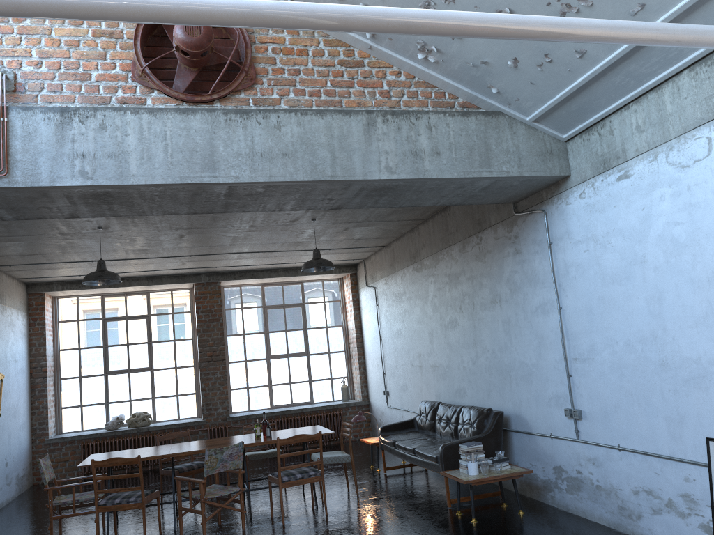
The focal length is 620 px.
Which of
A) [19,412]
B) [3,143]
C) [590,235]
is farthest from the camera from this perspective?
[19,412]

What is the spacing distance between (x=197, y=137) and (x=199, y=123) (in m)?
0.13

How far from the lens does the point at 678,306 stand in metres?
4.92

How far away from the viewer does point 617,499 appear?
5778 millimetres

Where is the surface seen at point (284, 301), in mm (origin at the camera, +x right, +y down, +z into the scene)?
(-1697, 804, 14401)

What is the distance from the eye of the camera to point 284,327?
14335 millimetres

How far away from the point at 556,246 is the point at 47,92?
4998 millimetres

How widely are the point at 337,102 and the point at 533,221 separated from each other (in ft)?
8.61

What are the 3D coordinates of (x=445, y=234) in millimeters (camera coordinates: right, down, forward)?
(1323, -493, 9204)

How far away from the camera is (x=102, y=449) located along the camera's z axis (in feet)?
39.5

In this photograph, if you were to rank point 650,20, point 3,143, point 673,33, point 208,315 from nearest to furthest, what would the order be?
point 673,33, point 650,20, point 3,143, point 208,315

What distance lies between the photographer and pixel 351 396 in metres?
14.4

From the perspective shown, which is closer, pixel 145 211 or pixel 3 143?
pixel 3 143

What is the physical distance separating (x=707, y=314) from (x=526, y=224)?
263 cm

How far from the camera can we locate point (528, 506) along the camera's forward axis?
691 cm

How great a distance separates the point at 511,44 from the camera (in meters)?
5.15

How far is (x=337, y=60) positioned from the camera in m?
5.83

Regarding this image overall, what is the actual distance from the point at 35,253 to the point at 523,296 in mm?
7320

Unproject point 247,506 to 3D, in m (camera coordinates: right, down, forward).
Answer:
(-1.46, 3.21, 8.30)

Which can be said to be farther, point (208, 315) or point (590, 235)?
point (208, 315)

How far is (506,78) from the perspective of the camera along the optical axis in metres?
5.60

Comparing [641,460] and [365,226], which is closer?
[641,460]

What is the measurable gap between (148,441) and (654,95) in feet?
35.8
